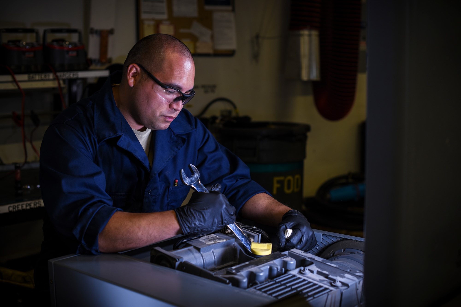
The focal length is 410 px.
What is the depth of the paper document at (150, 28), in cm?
290.6
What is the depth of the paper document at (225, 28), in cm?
326.4
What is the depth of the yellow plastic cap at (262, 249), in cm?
97.2
